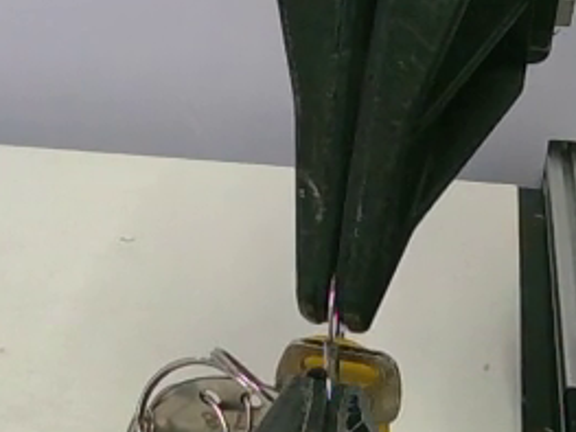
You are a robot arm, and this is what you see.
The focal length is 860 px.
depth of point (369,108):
15.8 cm
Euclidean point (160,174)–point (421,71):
49.2 cm
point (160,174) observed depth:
63.1 cm
